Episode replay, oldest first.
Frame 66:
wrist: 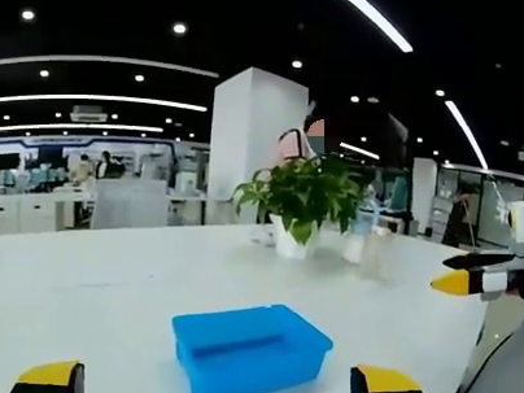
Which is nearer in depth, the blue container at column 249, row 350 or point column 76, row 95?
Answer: The blue container at column 249, row 350, by the look of it.
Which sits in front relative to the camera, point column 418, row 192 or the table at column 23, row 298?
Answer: The nearer one is the table at column 23, row 298.
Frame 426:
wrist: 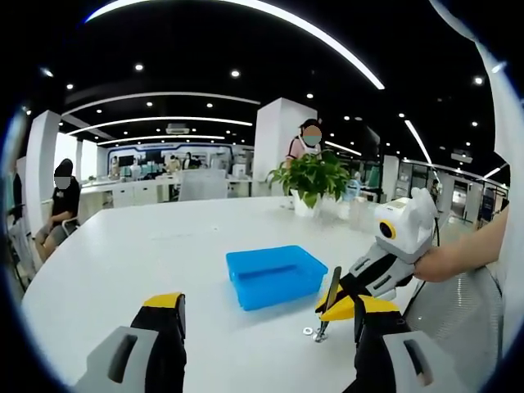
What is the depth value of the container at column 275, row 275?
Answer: The depth is 0.36 meters.
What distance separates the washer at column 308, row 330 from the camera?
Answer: Roughly 0.22 meters from the viewpoint.
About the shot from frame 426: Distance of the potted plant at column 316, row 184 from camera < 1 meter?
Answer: yes
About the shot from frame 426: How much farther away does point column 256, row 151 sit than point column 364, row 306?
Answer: It's 3.59 meters farther away.
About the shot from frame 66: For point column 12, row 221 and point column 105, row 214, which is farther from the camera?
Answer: It's point column 12, row 221.
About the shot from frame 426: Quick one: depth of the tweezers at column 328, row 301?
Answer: The depth is 0.19 meters.
